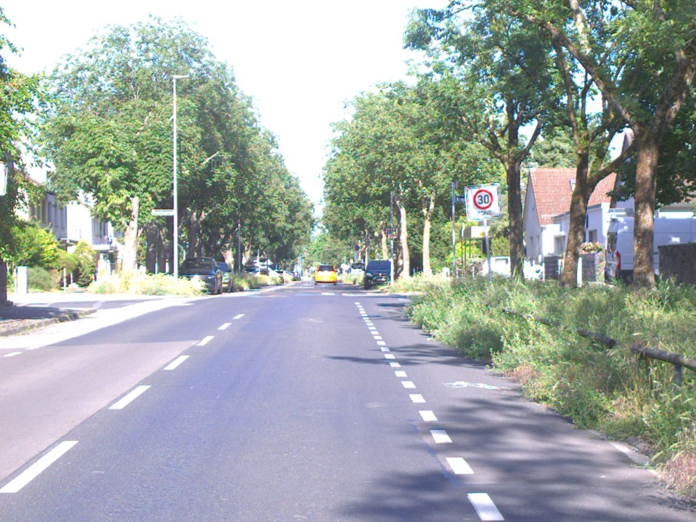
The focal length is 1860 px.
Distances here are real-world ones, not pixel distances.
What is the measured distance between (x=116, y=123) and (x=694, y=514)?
6426cm

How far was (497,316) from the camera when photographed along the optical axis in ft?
97.1

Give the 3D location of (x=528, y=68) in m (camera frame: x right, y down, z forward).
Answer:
(4.00, -4.22, 41.33)

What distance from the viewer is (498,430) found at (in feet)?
50.2

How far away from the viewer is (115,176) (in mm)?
72861

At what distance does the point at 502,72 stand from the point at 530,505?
39160 mm

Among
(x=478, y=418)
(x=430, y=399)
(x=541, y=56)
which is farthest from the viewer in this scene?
(x=541, y=56)

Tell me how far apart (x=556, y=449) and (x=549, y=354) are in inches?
306

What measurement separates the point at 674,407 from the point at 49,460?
4.79 meters

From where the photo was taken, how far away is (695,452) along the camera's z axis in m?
11.9

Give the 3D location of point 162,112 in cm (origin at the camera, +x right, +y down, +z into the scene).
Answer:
(-772, -611, 7757)

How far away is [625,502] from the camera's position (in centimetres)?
1124

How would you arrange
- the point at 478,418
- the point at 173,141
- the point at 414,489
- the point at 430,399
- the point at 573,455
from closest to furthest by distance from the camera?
the point at 414,489, the point at 573,455, the point at 478,418, the point at 430,399, the point at 173,141

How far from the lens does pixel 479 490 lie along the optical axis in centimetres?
1143

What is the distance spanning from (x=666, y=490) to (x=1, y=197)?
30.2 meters

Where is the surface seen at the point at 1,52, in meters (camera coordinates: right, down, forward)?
(-7.21, -4.31, 38.75)

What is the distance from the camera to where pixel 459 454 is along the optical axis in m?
13.5

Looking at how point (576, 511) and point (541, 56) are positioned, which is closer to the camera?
point (576, 511)

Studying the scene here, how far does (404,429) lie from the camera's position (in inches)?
605

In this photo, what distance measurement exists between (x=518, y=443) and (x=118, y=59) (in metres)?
66.3

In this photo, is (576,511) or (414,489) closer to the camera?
(576,511)

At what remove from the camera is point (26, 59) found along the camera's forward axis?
38250 millimetres

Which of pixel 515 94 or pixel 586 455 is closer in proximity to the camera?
pixel 586 455
